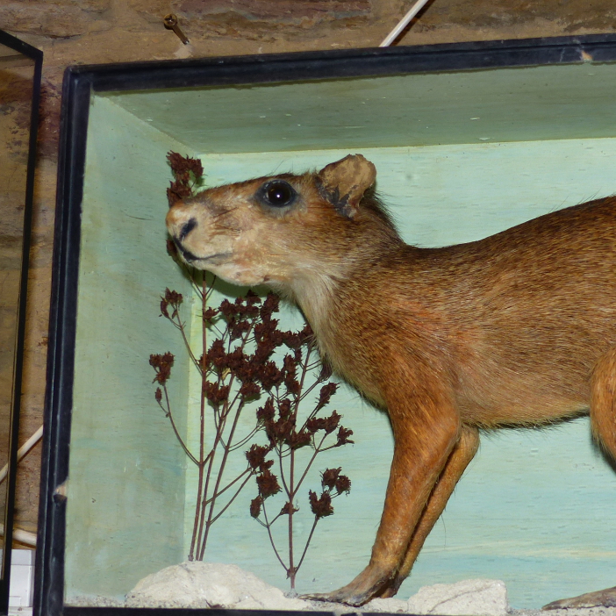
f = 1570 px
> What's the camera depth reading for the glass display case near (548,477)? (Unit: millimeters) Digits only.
1156
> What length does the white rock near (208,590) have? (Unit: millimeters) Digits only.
117
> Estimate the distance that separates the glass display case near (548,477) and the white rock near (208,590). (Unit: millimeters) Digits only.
265
